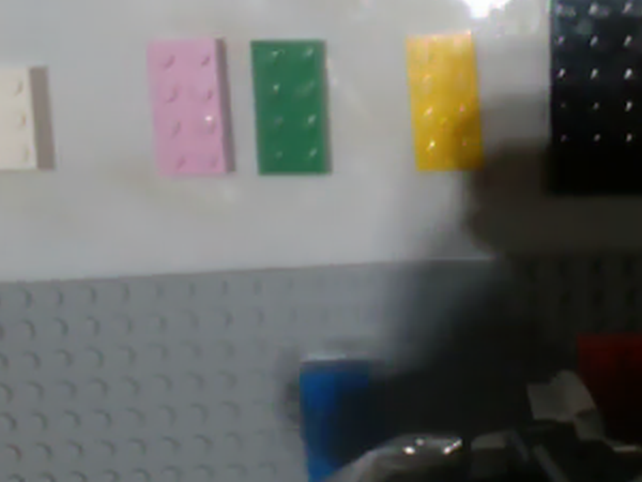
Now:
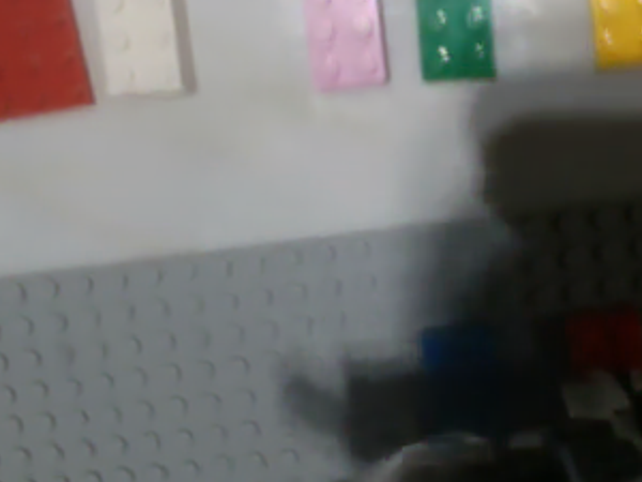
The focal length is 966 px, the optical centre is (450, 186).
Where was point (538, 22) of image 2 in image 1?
[365, 128]
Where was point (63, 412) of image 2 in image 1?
out of view
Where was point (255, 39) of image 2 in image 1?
[111, 125]
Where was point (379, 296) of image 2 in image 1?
[213, 363]
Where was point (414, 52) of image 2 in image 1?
[252, 147]
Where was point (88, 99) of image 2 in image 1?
out of view
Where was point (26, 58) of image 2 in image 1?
out of view
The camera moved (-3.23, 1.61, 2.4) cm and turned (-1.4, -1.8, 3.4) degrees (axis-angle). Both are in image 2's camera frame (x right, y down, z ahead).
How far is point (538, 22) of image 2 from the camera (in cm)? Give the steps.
Same point in image 1: (365, 128)
Lens distortion: small
Corrected for the turn = (365, 128) rotated by (1.4, 1.8, -3.4) degrees = (391, 109)
Shift in x = 391 − 538 = -147 px
Pixels from centre = 391 − 450 = -59 px
Depth = (focal length × move right − pixels from centre × move ahead) ÷ shift = (966 × (-3.23) − (-59) × 2.4) ÷ (-147) = (-3120.18 − (-141.6)) ÷ (-147) = -2978.58 ÷ (-147) = 20.3 cm
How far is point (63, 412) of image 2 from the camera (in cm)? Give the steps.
Same point in image 1: out of view, so can't triangulate
Depth ≈ 22.6 cm
